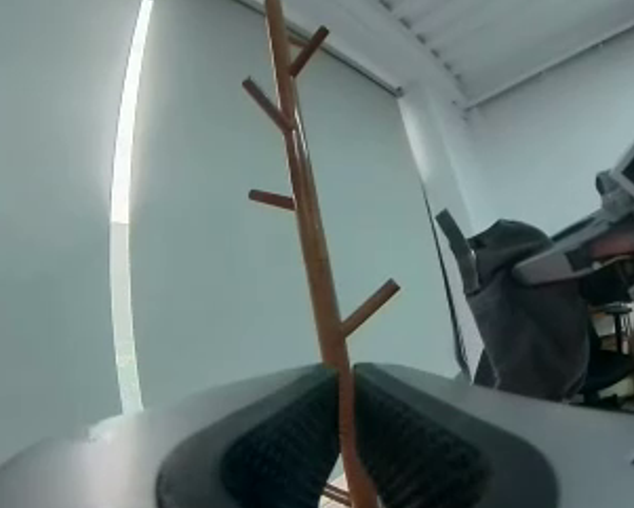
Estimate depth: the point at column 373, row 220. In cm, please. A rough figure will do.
It's about 161 cm away.
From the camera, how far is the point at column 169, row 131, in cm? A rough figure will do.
The depth is 91 cm.
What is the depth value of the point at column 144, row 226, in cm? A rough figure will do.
The point at column 144, row 226 sits about 81 cm away.
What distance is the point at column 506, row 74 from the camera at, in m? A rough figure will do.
2.53 m, roughly.
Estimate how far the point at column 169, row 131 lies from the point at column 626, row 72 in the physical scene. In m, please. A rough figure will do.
Roughly 3.67 m.
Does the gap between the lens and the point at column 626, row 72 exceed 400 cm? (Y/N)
N
